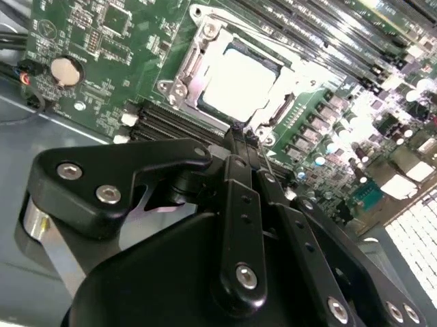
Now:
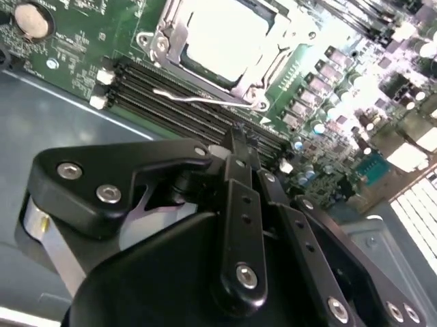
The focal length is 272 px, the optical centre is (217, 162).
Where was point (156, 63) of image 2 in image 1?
[174, 106]
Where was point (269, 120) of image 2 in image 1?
[274, 153]
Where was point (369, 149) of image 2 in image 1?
[364, 178]
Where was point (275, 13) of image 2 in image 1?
[281, 66]
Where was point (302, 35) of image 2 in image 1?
[304, 83]
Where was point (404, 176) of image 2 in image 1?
[397, 202]
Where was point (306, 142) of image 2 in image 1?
[308, 171]
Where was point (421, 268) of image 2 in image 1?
[414, 288]
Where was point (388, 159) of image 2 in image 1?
[381, 187]
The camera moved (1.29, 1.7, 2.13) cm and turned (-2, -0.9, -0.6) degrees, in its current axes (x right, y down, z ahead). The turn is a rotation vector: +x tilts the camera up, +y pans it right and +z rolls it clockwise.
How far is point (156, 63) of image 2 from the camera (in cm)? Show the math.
Match in image 1: (174, 106)
Lens distortion: small
With the camera's turn undone = (174, 106) rotated by (2, 0.9, 0.6) degrees = (179, 96)
Parallax in y = 96 − 63 = 33 px
Pixels from centre = 96 − 162 = -66 px
Depth = (focal length × move down − pixels from centre × move ahead) ÷ parallax = (272 × 1.7 − (-66) × 2.13) ÷ 33 = (462.4 − (-140.58)) ÷ 33 = 602.98 ÷ 33 = 18.3 cm
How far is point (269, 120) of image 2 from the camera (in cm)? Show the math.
Match in image 1: (274, 153)
Lens distortion: small
With the camera's turn undone = (274, 153) rotated by (2, 0.9, 0.6) degrees = (279, 144)
Parallax in y = 144 − 120 = 24 px
Pixels from centre = 144 − 162 = -18 px
Depth = (focal length × move down − pixels from centre × move ahead) ÷ parallax = (272 × 1.7 − (-18) × 2.13) ÷ 24 = (462.4 − (-38.34)) ÷ 24 = 500.74 ÷ 24 = 20.9 cm
